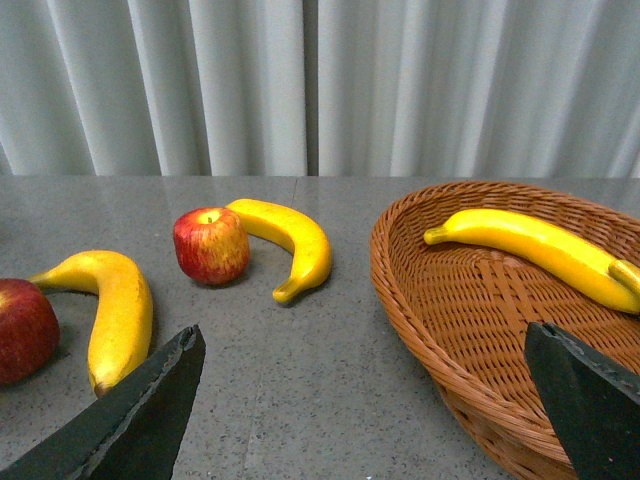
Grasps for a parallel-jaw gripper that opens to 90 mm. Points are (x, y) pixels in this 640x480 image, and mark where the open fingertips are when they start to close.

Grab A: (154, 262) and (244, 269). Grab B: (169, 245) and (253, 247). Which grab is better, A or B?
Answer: B

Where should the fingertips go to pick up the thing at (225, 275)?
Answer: [[163, 253], [258, 239]]

